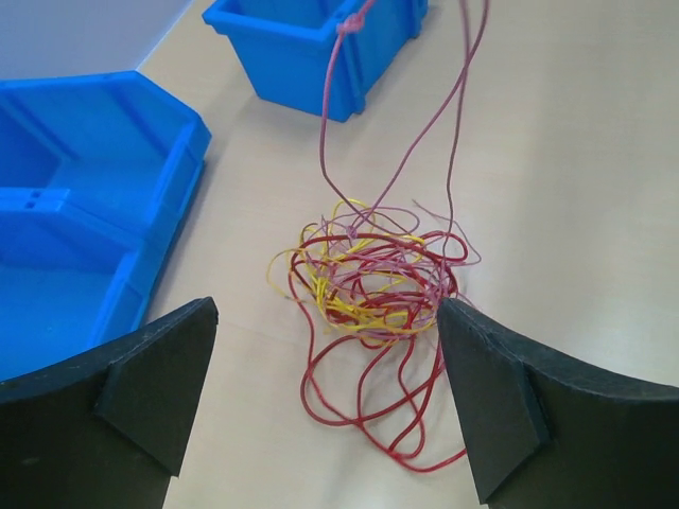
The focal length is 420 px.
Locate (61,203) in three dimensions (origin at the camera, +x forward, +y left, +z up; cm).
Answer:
(32.3, 22.1, 4.5)

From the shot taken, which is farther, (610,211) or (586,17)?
(586,17)

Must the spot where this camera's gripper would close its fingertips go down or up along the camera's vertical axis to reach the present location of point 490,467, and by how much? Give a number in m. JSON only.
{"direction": "down", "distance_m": 0.035}

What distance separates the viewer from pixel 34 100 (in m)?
0.435

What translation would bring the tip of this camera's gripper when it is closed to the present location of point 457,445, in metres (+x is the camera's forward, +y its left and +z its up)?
(0.135, -0.085, -0.112)

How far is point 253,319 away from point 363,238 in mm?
120

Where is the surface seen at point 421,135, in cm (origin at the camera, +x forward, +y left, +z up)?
(42.6, -8.1, 12.9)

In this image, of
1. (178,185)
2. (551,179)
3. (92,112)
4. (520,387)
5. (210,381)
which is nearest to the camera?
(520,387)

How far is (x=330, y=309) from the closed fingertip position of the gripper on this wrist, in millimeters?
190

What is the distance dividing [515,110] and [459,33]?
14.5 cm

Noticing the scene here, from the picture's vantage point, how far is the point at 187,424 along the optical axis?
12.4 centimetres

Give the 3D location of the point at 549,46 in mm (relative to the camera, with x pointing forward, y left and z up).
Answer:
(453, -228, 236)

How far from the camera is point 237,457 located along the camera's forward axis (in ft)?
1.020

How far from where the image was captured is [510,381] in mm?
88

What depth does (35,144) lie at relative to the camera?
486 mm

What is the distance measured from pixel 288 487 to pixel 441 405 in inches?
4.91

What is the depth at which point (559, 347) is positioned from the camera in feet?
0.992

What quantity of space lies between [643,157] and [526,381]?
15.05 inches

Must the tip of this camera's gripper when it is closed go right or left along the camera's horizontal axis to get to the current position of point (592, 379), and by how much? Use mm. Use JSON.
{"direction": "right", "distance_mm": 52}

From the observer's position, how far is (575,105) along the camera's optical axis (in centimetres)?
40.6

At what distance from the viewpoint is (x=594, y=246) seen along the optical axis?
334mm

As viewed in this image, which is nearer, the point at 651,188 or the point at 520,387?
the point at 520,387

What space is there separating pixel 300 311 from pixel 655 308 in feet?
0.893

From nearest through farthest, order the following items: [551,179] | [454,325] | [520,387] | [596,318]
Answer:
[520,387] → [454,325] → [596,318] → [551,179]

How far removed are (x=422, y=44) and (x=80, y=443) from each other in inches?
21.05

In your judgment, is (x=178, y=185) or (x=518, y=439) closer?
(x=518, y=439)

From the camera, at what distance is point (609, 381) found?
0.244ft
